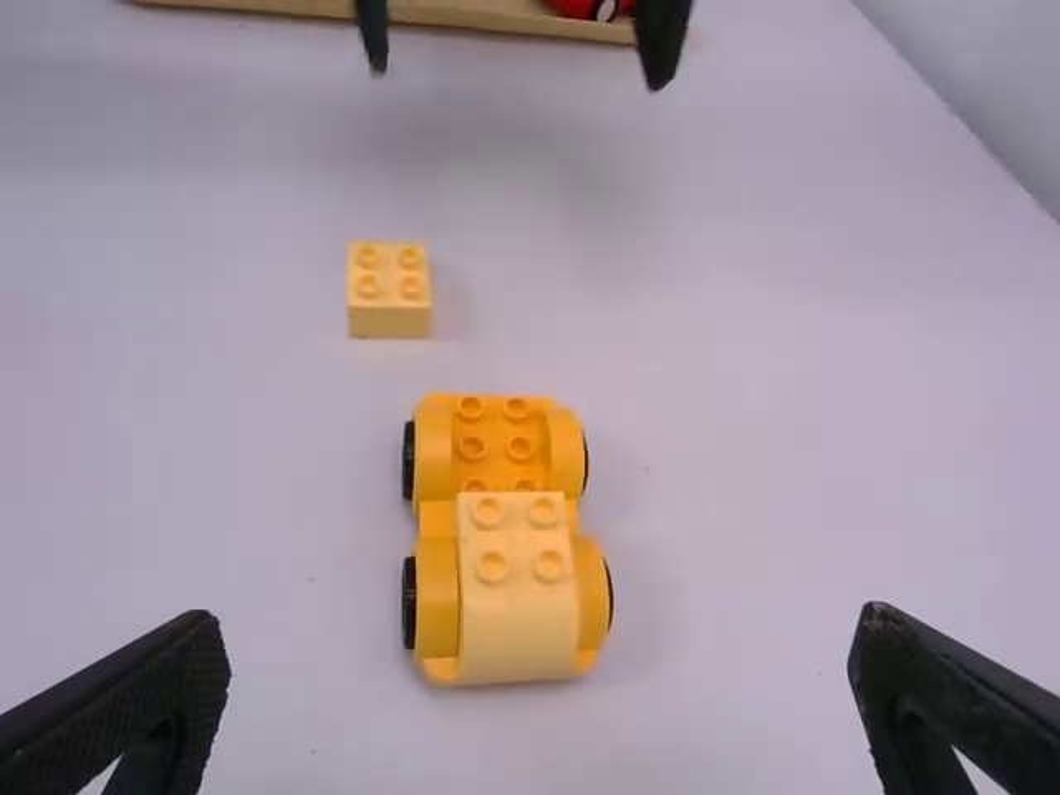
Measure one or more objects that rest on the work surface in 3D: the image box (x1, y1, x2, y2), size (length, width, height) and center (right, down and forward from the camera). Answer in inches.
- yellow toy block: [457, 492, 580, 684], [1.8, 1.2, 1.7], [-0.3, 2.3, 7.4] in
- yellow toy car: [402, 394, 613, 684], [3.6, 2.3, 1.7], [-0.4, 1.6, 7.9] in
- yellow toy block: [346, 242, 432, 338], [1.3, 1.2, 0.9], [-2.2, -1.6, 10.3] in

